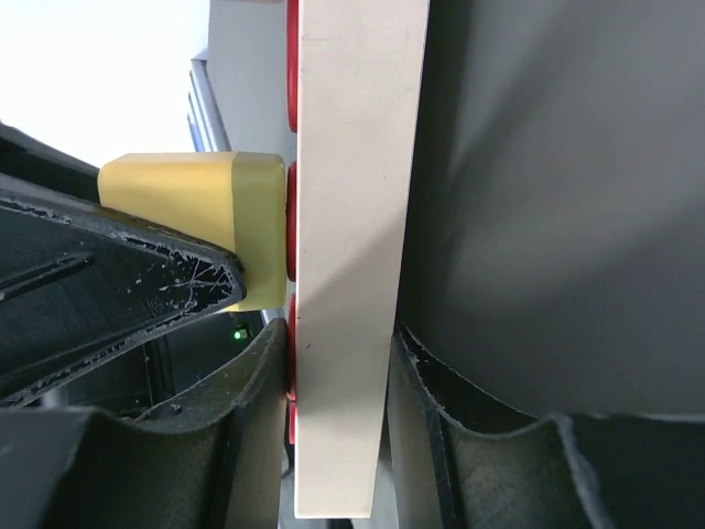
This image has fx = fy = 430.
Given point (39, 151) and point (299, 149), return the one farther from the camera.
point (39, 151)
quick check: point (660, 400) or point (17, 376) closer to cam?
point (660, 400)
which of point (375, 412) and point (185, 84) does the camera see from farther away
point (185, 84)
